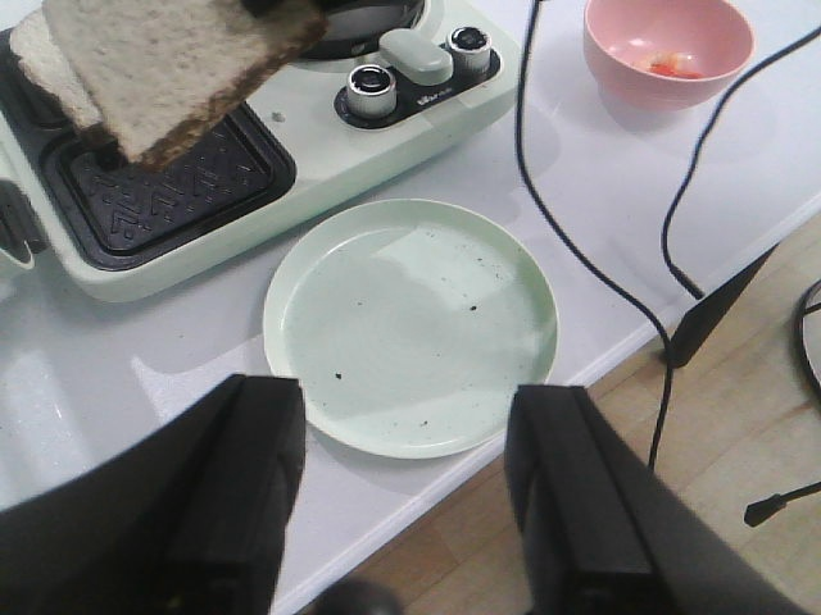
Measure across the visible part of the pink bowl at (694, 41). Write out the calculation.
True size ≈ 12.7 cm
Edge pixels: (585, 55), (751, 55)
Size in the image = 751 - 585 = 166 px
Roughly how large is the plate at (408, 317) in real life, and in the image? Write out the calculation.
True size ≈ 18.3 cm
Edge pixels: (263, 329), (556, 329)
Size in the image = 556 - 263 = 293 px
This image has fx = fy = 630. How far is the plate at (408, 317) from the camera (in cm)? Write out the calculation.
Depth = focal length · true size / size in the image = 630 · 18.3 / 293 = 39.3 cm
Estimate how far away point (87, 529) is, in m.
0.069
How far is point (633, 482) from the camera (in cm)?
8.6
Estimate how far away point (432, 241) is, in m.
0.444
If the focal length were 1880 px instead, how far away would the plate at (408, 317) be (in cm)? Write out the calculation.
Depth = focal length · true size / size in the image = 1880 · 18.3 / 293 = 117.4 cm
